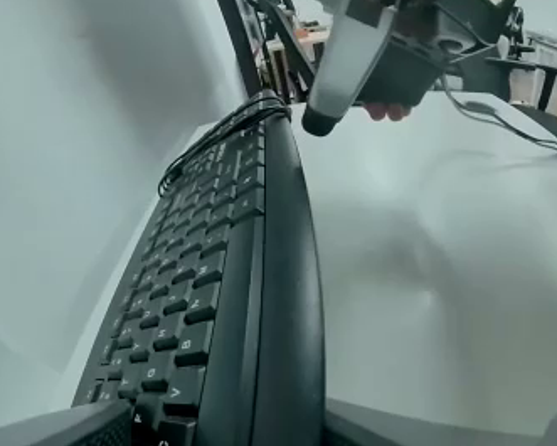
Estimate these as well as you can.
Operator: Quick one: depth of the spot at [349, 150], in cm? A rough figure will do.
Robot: About 35 cm.
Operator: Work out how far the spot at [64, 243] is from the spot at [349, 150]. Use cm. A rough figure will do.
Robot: About 46 cm.
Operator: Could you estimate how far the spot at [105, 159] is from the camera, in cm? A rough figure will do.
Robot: About 46 cm.
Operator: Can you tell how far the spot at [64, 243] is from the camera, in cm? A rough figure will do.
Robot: About 32 cm.
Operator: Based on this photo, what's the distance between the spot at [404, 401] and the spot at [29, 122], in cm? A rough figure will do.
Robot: About 56 cm.
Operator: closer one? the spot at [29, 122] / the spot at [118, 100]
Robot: The spot at [29, 122].
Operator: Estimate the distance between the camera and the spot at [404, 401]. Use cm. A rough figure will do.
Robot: About 13 cm.
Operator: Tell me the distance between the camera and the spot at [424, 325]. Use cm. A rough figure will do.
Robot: About 17 cm.
